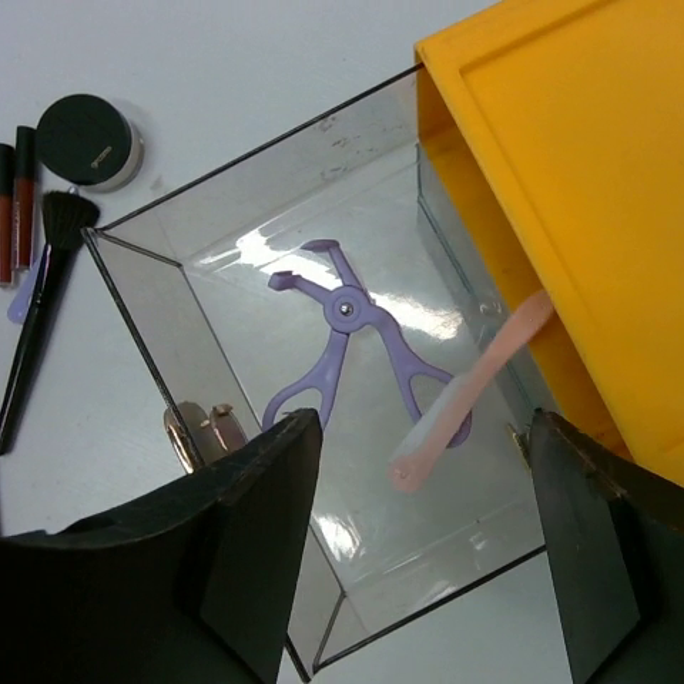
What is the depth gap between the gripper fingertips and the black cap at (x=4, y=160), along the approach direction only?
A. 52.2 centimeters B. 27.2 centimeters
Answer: B.
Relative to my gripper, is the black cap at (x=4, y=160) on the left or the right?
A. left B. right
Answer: A.
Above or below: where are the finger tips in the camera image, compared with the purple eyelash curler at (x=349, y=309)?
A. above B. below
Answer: B.
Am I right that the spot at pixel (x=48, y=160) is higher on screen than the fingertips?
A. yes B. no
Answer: A.
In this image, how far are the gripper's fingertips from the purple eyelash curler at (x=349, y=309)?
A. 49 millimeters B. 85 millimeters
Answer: B.
